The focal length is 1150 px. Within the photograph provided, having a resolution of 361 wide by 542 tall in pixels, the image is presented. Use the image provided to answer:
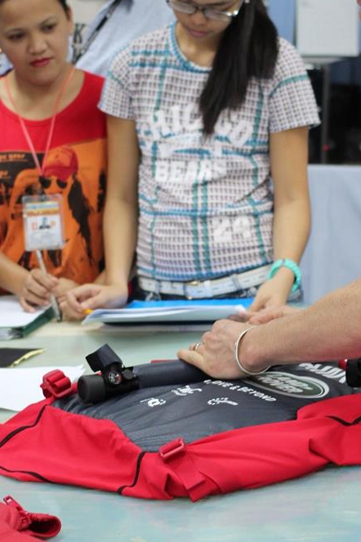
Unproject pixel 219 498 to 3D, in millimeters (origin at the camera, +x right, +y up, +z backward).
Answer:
(48, -281, -1431)

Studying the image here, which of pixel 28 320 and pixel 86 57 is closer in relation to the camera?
pixel 28 320

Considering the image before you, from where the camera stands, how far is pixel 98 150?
2537 mm

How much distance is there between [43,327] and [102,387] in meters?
0.69

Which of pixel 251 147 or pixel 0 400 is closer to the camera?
pixel 0 400

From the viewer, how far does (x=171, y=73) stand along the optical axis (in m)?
2.38

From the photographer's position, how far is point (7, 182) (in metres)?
2.48

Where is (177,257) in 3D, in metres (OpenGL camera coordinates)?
(-0.01, 0.03, -2.36)

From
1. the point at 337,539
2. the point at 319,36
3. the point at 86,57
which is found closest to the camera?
the point at 337,539

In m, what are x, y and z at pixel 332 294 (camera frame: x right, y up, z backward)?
(0.21, -0.03, -1.61)

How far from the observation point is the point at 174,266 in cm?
238

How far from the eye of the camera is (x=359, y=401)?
1611mm

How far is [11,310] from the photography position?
2406 mm

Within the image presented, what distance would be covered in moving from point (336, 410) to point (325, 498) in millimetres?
195

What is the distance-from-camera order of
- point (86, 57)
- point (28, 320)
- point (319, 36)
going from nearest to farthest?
point (28, 320)
point (86, 57)
point (319, 36)

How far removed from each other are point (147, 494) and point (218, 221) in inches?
39.0

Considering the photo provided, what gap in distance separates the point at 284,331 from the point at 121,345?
22.2 inches

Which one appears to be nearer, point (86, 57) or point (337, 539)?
point (337, 539)

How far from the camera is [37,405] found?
65.0 inches

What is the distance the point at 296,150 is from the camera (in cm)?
237

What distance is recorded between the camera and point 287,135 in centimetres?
235

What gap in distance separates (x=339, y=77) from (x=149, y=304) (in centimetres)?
262

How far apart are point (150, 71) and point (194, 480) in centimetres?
119
